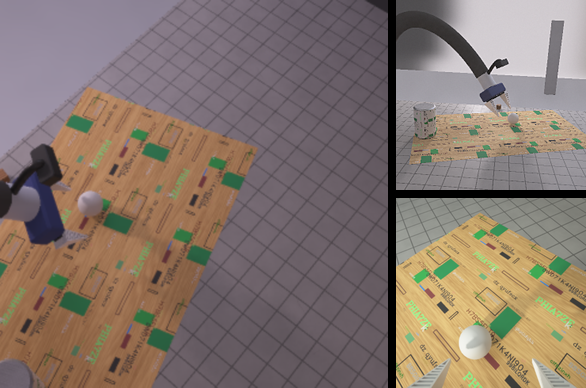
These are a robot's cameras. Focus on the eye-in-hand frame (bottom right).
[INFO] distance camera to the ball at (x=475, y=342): 0.18 meters
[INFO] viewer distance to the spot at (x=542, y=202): 0.40 meters
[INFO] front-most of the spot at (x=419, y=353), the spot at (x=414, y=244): the spot at (x=419, y=353)
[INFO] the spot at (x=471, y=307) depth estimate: 0.26 meters
